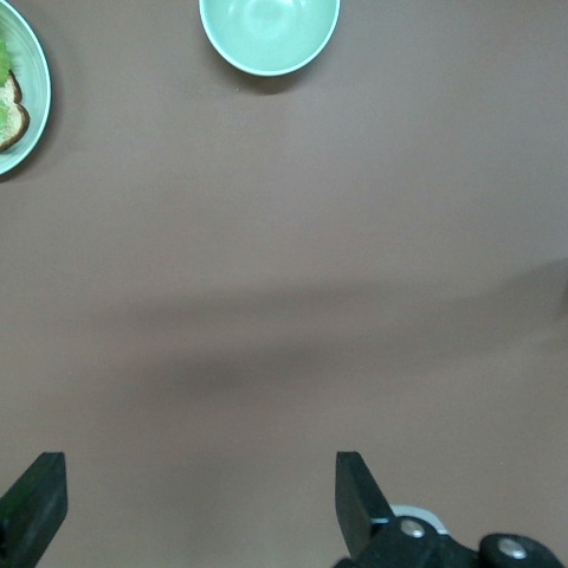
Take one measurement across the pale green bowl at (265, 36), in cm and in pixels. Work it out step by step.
Real span ≈ 12.0 cm
Edge pixels: (208, 37), (329, 37)
Apparent span = 329 - 208 = 121 px
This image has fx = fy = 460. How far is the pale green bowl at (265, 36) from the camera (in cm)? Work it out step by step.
Distance from the camera = focal length · real span / apparent span = 460 · 12.0 / 121 = 45.6 cm
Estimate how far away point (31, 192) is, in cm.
52.8
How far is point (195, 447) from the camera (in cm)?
59.2
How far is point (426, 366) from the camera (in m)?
0.568
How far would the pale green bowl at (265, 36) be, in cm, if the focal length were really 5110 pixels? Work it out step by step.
Distance from the camera = focal length · real span / apparent span = 5110 · 12.0 / 121 = 506.8 cm
